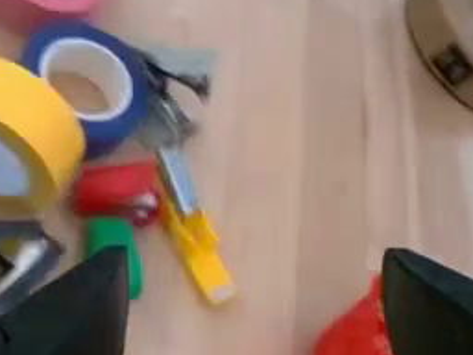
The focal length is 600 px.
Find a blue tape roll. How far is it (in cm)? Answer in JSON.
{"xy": [72, 47], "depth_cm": 27.9}
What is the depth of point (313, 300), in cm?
31.0
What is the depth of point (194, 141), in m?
0.317
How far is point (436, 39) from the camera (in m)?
0.447
